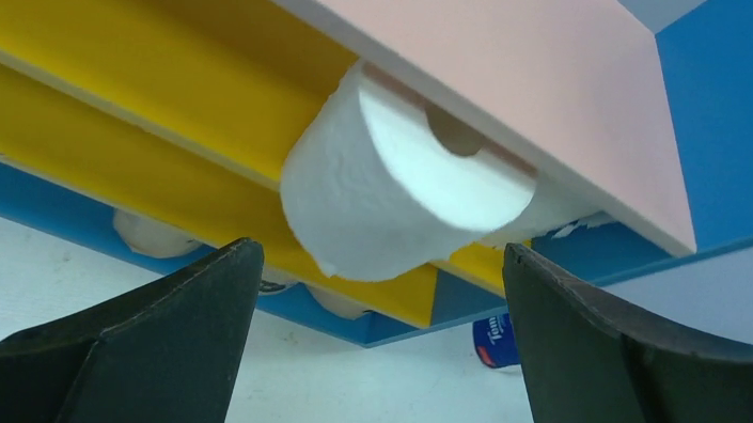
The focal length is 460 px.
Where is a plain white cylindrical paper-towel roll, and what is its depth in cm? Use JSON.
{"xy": [390, 202], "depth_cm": 21.1}
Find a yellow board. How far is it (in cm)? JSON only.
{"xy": [110, 10], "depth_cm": 26.4}
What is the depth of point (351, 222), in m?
0.235
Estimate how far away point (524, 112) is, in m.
0.221
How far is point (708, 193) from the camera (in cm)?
27.4
